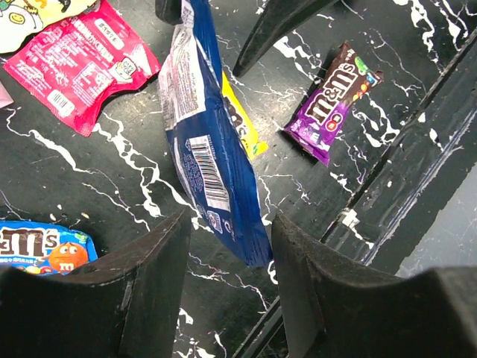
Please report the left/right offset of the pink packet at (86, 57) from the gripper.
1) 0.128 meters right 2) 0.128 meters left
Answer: 2)
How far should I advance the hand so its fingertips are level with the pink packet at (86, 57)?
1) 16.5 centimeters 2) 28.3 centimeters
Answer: 1)
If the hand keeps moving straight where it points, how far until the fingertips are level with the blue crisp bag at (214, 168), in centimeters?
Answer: 1.7 centimeters
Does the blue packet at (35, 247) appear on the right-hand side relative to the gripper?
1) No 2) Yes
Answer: 1)
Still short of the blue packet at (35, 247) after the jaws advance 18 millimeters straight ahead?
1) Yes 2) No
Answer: 1)
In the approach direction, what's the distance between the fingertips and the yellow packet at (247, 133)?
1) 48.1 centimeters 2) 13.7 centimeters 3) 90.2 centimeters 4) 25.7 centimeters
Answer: 2)
